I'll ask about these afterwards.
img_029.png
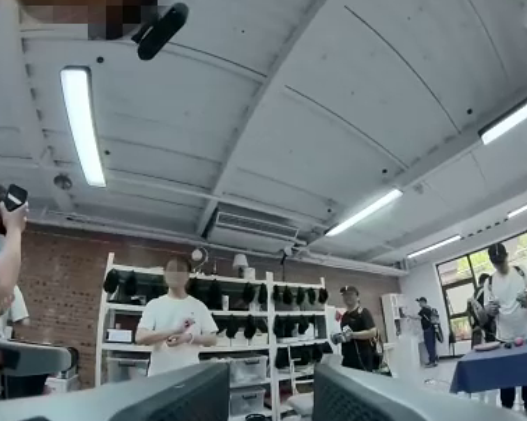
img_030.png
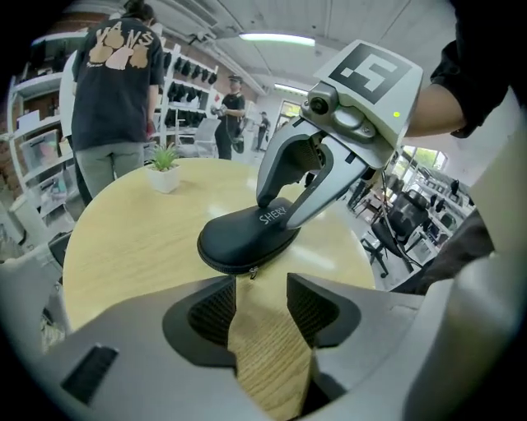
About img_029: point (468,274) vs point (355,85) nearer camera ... Point (355,85)
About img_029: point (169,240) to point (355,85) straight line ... 300 centimeters
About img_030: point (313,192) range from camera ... 9 centimeters
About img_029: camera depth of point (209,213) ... 287 centimeters
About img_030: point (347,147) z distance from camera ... 8 centimeters
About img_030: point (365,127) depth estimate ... 7 centimeters
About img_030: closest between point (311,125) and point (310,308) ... Point (310,308)
